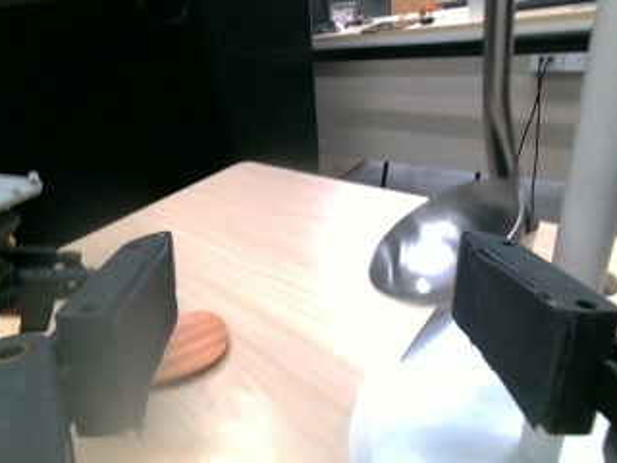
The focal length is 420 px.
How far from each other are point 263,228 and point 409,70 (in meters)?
1.202

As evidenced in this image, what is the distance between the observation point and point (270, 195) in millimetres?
610

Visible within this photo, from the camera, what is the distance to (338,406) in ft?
0.952

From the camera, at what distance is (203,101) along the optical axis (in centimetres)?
161.4

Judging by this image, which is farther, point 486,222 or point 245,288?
point 245,288

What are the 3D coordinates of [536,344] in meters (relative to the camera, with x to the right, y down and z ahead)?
(0.040, 0.020, 0.077)

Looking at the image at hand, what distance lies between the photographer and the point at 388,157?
1.707 metres

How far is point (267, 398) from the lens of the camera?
0.991 ft

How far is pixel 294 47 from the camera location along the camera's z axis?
4.512 ft

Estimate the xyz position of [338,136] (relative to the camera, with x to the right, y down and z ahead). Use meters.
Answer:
(0.125, -0.409, 1.807)

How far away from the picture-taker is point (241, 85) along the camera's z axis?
1.542m

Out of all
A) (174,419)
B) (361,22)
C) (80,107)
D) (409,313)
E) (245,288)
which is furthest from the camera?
(361,22)

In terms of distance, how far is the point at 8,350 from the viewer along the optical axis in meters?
0.061

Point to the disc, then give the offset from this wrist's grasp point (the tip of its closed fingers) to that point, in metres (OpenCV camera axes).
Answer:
[191,342], offset (-0.101, 0.088, 0.239)

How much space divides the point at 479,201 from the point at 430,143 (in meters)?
1.475

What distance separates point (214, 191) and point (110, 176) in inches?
35.71

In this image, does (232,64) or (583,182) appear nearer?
(583,182)

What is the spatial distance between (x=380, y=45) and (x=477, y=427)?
107.9 cm
